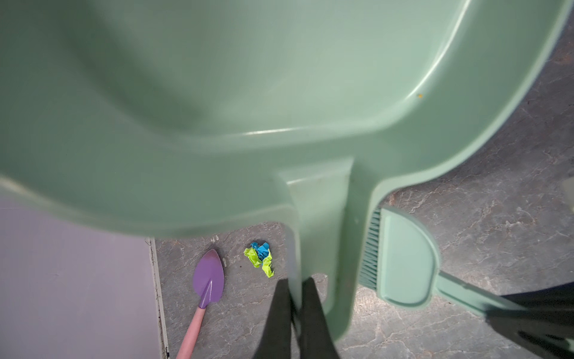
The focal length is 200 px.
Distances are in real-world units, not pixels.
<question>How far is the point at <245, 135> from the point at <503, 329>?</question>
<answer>roughly 23.2 cm</answer>
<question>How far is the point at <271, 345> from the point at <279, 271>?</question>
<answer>roughly 34.4 cm</answer>
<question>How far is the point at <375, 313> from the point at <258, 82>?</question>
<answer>roughly 39.5 cm</answer>
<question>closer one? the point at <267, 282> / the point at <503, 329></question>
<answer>the point at <503, 329></answer>
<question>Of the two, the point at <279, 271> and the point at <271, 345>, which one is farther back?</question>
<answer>the point at <279, 271></answer>
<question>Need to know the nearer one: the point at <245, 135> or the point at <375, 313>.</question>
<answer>the point at <245, 135></answer>
